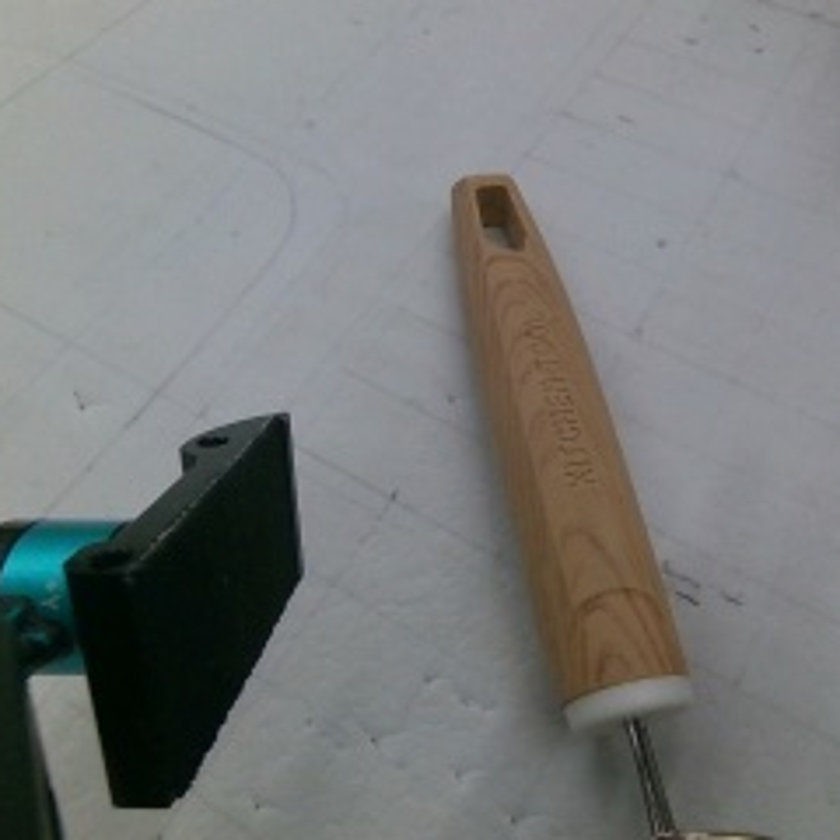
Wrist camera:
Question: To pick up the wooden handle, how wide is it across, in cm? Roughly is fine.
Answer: 2 centimeters

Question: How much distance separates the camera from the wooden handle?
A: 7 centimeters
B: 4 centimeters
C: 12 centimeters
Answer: C: 12 centimeters

